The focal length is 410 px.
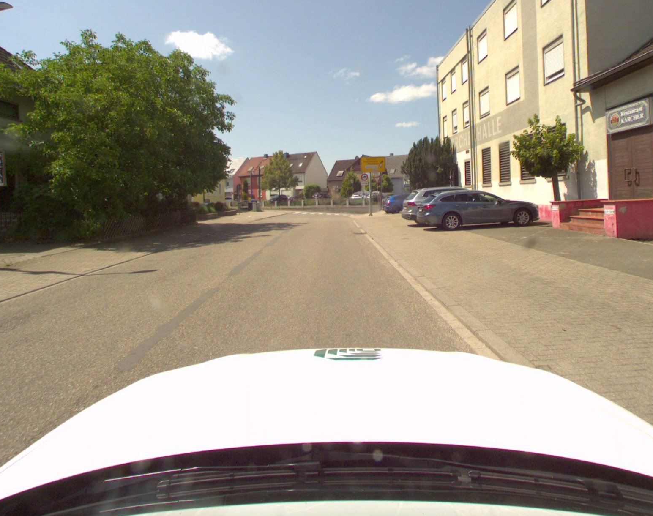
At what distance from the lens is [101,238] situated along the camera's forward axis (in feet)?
52.3

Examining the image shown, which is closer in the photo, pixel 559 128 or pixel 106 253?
pixel 106 253

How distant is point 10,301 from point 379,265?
22.2 ft

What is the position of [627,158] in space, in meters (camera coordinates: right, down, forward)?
(9.27, -2.99, 11.92)

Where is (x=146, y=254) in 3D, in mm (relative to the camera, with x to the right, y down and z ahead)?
(-5692, -175, 13425)

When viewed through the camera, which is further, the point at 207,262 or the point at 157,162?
the point at 157,162

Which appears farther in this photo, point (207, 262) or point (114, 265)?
point (114, 265)

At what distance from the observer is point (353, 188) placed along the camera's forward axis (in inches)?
3018

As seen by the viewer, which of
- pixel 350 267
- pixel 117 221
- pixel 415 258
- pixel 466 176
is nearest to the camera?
pixel 350 267

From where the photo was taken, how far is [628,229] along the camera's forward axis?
10472 millimetres

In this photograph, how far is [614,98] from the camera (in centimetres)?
1205

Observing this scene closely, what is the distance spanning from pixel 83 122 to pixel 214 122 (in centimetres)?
866

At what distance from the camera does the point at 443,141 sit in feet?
92.8

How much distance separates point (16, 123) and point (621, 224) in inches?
926

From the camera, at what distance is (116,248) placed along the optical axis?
1458 cm

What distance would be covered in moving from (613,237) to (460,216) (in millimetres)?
5432

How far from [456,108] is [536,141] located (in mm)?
14825

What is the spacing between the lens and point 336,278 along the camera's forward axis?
776 cm

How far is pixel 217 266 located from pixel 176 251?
4685 millimetres

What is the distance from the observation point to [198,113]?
2288cm

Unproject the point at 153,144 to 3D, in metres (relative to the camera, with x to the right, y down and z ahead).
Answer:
(-7.18, -4.70, 16.84)

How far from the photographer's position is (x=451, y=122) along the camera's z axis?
2843 cm

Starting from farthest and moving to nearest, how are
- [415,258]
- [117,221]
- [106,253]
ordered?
1. [117,221]
2. [106,253]
3. [415,258]
